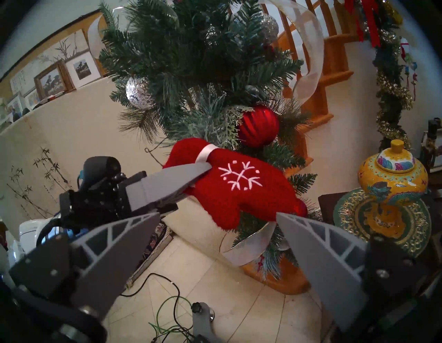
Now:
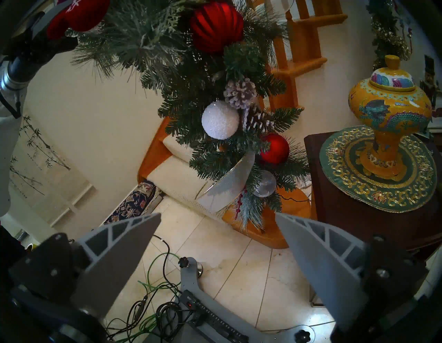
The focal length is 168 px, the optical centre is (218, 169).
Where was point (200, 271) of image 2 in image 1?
[212, 316]
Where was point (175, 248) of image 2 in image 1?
[185, 292]
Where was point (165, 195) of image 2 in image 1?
[175, 235]
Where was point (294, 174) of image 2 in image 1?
hidden
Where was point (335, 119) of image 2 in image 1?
[342, 167]
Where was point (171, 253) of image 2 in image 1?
[181, 297]
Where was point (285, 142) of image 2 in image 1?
[304, 206]
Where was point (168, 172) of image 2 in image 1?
[179, 211]
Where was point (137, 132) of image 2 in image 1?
[152, 172]
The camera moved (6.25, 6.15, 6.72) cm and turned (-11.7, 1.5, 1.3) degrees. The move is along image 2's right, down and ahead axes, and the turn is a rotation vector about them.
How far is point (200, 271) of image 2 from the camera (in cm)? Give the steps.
Same point in image 1: (212, 316)
Lens distortion: too large to triangulate
Depth ≈ 94.3 cm
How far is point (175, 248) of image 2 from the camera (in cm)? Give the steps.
Same point in image 1: (185, 292)
Lens distortion: too large to triangulate
Depth ≈ 113.6 cm
